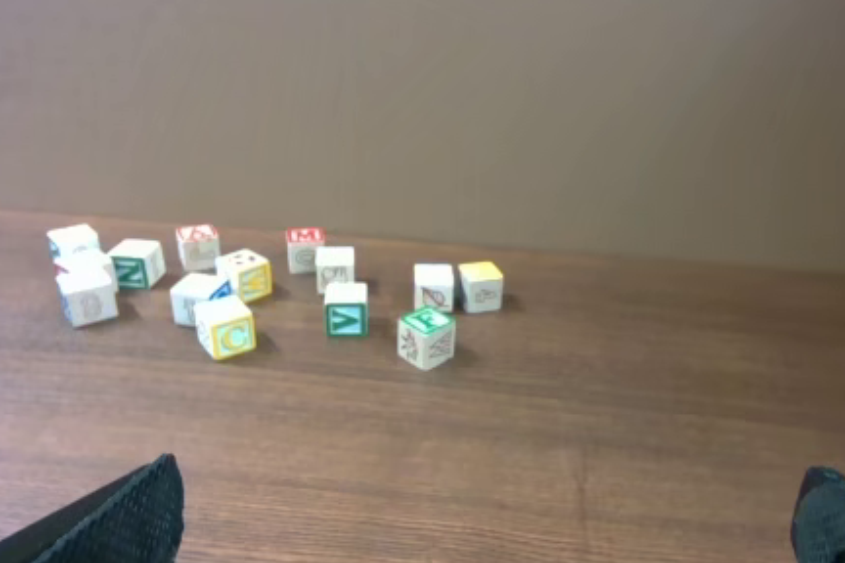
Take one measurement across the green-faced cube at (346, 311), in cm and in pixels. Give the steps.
Real size ~ 3.7 cm
Edge pixels: (346, 284), (346, 335)
Apparent size = 335 - 284 = 51 px
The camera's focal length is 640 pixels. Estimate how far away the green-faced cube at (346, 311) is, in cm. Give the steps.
Distance = focal length * real size / apparent size = 640 * 3.7 / 51 = 46.4 cm
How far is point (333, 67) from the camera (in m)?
0.572
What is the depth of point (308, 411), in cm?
39.1
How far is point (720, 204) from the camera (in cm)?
62.2
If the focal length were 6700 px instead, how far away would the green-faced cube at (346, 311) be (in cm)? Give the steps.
Distance = focal length * real size / apparent size = 6700 * 3.7 / 51 = 486.1 cm
